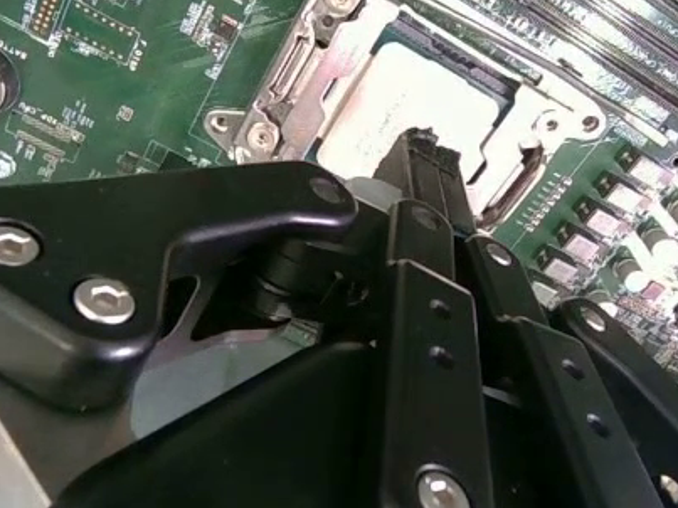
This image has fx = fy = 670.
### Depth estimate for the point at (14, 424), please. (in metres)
0.071 metres

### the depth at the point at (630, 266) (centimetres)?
21.2 centimetres

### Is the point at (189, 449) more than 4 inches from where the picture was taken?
No

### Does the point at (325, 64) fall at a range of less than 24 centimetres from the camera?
Yes

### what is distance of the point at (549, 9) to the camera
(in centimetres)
17.2 centimetres

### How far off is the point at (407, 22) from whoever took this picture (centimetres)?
17.4 centimetres

